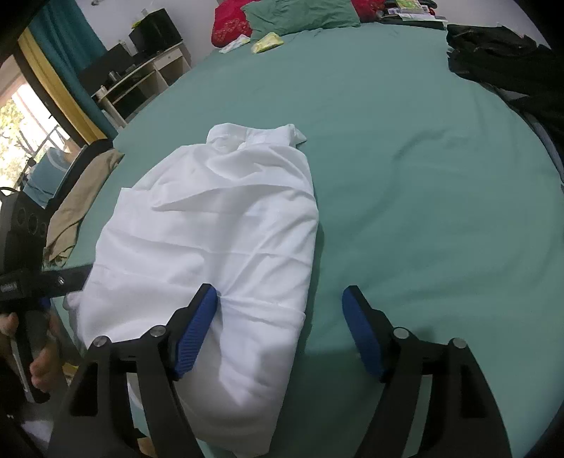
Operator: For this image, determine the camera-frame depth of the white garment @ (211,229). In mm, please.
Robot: 129
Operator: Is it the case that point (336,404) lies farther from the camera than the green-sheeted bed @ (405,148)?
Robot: no
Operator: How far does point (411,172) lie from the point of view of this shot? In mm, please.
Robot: 141
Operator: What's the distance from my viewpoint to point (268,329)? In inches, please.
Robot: 3.9
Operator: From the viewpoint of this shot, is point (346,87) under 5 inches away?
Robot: no
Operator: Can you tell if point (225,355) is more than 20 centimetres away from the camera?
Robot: no
